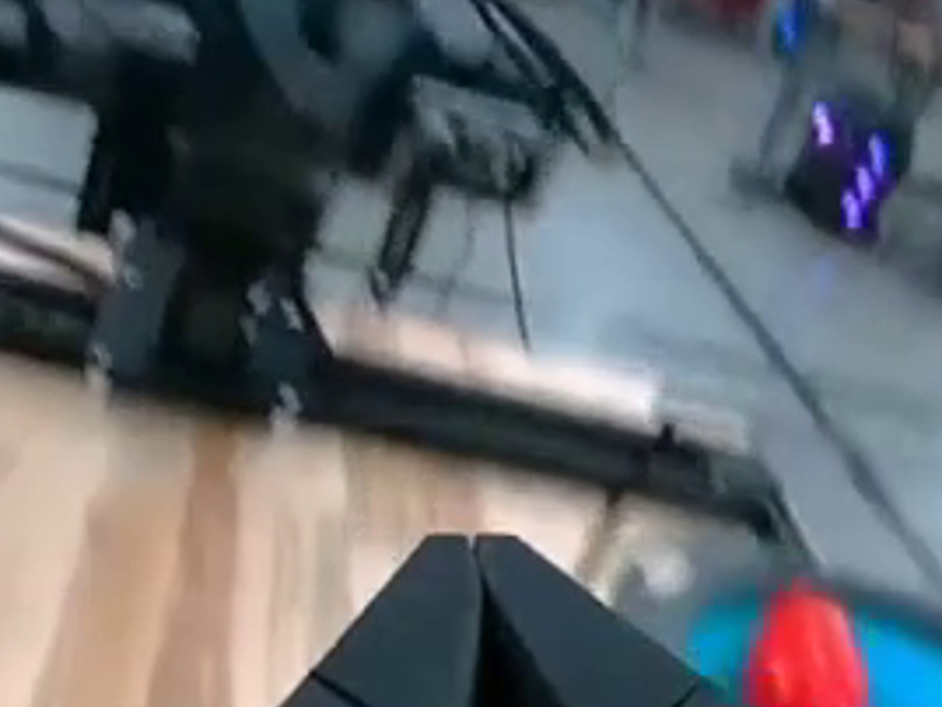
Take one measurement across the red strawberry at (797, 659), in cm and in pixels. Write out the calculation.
Physical size ≈ 4.4 cm
Edge pixels: (753, 637), (866, 693)
Apparent size = √((866 − 753)² + (693 − 637)²) = 126 px
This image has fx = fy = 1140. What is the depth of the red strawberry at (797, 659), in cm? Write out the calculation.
Depth = focal length × physical size ÷ apparent size = 1140 × 4.4 ÷ 126 = 39.8 cm
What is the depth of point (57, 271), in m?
0.715
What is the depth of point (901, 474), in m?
3.012
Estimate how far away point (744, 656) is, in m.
0.429
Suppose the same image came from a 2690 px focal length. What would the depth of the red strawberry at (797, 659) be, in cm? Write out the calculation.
Depth = focal length × physical size ÷ apparent size = 2690 × 4.4 ÷ 126 = 93.9 cm
